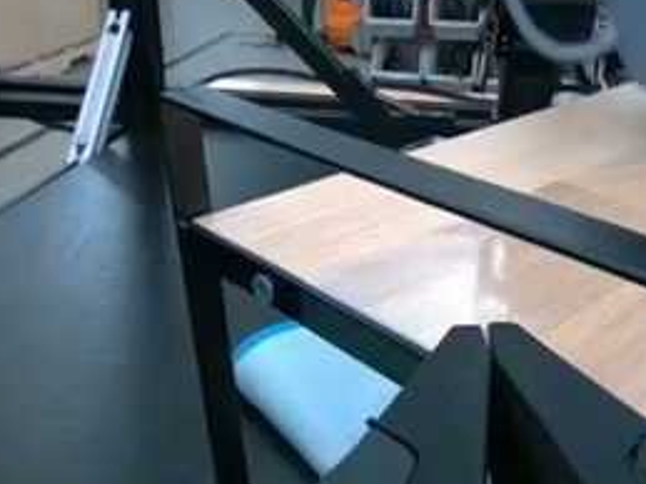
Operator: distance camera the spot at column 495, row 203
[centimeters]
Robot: roughly 13 cm
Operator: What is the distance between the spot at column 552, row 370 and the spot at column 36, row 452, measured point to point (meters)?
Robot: roughly 0.31 m
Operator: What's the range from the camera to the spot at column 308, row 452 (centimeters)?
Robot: roughly 33 cm
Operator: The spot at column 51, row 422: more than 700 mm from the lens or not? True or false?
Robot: false
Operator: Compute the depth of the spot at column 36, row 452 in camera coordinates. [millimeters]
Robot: roughly 355 mm
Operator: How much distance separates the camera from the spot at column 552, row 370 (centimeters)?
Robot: roughly 9 cm
